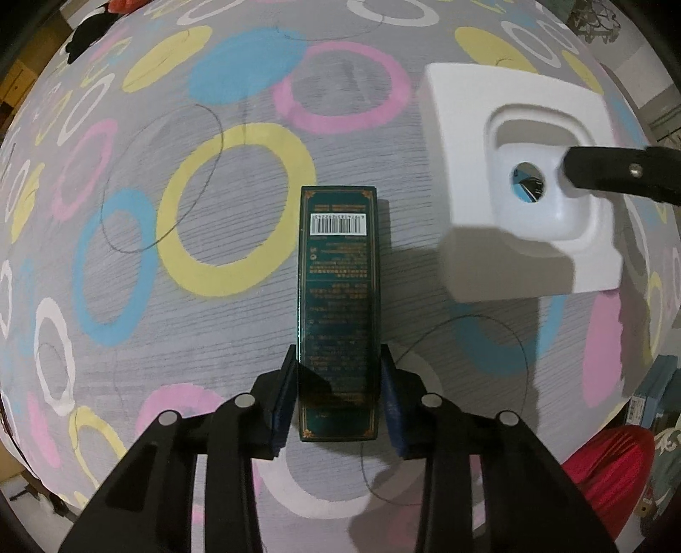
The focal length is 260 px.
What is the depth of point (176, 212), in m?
0.13
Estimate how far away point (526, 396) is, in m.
0.12
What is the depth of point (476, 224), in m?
0.08
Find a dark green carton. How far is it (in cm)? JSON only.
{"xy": [339, 298], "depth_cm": 10.9}
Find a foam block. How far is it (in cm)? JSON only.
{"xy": [460, 128], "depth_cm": 7.3}
